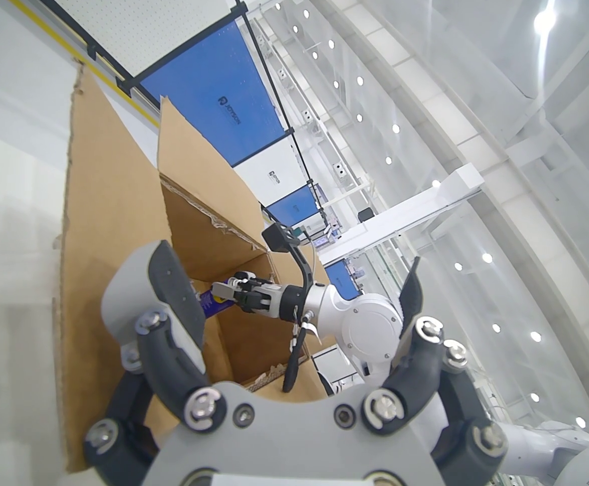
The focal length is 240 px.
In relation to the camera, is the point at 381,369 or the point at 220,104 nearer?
the point at 381,369

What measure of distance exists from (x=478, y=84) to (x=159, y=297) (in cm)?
629.7

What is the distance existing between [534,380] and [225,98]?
812.9 centimetres

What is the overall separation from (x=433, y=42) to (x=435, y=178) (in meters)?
2.774

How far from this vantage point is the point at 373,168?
678.9cm

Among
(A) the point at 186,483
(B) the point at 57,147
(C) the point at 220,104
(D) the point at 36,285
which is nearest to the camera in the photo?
(A) the point at 186,483

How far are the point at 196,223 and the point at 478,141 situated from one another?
237.65 inches

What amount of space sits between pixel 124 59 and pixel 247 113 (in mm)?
1132

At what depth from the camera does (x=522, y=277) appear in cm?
453.4

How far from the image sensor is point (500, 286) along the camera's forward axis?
505.5 centimetres

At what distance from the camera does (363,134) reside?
23.099 ft

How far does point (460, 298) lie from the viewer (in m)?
6.023

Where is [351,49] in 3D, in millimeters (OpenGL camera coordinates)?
(1461, 5039, -6085)

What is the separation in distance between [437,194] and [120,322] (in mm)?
5747

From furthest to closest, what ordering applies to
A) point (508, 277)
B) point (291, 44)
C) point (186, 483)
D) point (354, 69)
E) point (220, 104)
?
point (291, 44) → point (354, 69) → point (508, 277) → point (220, 104) → point (186, 483)

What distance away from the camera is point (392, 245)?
22.824 feet

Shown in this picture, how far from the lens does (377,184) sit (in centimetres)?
673.1

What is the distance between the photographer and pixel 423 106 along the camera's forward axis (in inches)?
194.91

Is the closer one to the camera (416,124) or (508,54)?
(508,54)

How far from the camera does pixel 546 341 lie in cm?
437.4

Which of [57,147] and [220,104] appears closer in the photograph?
[57,147]

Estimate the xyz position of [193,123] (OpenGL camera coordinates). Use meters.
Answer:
(-1.048, 1.245, -2.458)

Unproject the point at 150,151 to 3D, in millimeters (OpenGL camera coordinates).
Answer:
(-1150, 728, -1876)
